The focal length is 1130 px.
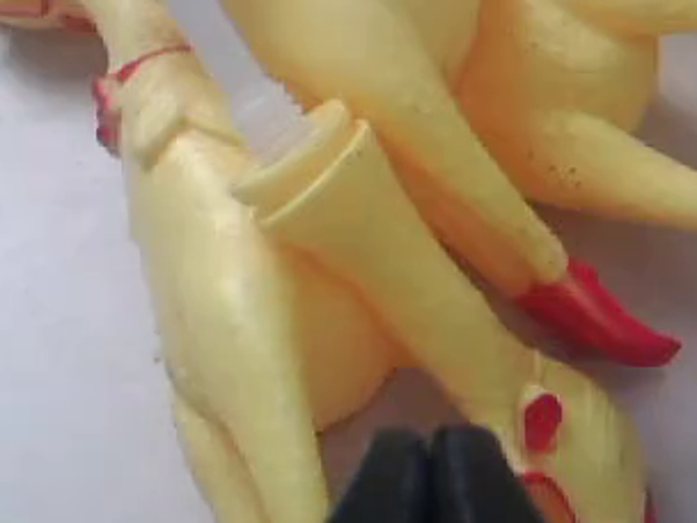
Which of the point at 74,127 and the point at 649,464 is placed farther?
the point at 74,127

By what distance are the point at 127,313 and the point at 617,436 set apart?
6.69 inches

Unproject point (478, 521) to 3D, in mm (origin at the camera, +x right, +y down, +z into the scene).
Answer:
(11, 22, 95)

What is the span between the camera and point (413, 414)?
1.179ft

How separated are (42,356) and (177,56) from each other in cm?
11.1

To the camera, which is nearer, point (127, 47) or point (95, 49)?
point (127, 47)

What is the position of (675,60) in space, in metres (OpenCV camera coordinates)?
(0.125, -0.077, 0.423)

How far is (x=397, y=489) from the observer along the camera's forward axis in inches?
3.98

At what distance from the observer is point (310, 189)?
0.277 metres

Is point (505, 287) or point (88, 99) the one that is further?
point (88, 99)

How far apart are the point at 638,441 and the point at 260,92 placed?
14.7 cm

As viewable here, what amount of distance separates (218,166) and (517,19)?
10.6cm

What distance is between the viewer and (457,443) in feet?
0.365

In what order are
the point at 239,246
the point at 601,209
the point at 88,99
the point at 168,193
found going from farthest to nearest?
the point at 88,99 > the point at 601,209 > the point at 168,193 > the point at 239,246

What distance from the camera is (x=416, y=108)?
0.962 ft

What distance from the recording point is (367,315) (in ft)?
1.010

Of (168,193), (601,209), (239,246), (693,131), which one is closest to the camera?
(239,246)

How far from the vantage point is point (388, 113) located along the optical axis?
294 mm

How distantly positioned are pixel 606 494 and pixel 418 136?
0.354 ft

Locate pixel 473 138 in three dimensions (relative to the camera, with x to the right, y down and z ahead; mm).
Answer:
(34, -33, 301)

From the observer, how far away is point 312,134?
0.917ft

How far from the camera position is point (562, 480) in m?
0.298

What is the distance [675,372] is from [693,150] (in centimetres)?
8.9
